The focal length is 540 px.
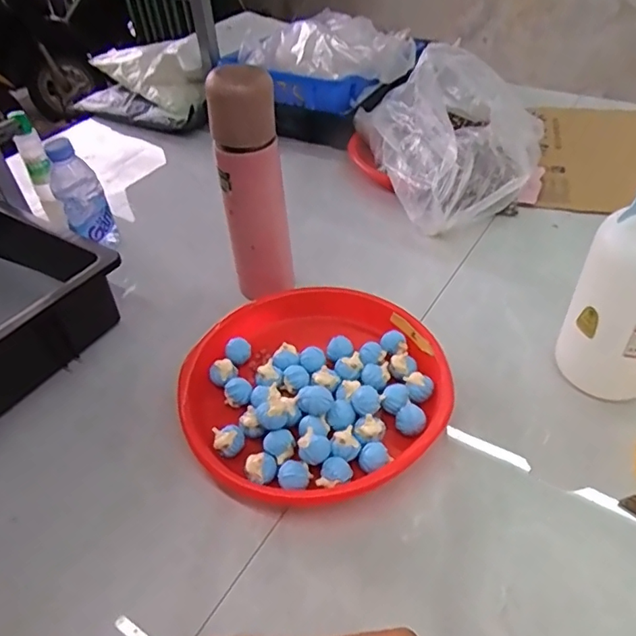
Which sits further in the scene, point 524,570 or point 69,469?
point 69,469

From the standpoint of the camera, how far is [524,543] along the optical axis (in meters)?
0.427

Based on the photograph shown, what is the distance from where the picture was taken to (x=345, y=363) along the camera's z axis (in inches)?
21.17

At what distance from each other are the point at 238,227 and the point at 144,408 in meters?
0.210

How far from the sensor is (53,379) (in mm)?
569

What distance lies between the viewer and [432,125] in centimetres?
69.8

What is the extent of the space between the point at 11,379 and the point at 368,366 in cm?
34.8

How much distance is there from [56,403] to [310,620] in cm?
33.5

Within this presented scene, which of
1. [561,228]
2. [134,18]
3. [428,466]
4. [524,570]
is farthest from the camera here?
[134,18]

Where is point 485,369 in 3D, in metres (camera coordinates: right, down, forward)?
(0.171, 0.053, 0.555)

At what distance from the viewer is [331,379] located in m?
0.529

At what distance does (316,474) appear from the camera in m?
0.465

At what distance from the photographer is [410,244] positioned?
27.90 inches

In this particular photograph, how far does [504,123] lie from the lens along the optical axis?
0.619 m

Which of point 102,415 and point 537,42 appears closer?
point 102,415

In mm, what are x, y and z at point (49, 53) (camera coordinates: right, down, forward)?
(-1173, -1156, 2366)

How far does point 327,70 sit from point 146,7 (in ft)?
5.952

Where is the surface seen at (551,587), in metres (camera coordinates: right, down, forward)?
(0.173, 0.200, 0.401)

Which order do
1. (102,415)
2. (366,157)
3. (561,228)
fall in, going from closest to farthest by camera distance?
(102,415), (561,228), (366,157)

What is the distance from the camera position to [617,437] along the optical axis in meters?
0.493

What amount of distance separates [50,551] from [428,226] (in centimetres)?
54.7

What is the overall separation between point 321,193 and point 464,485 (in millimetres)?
472
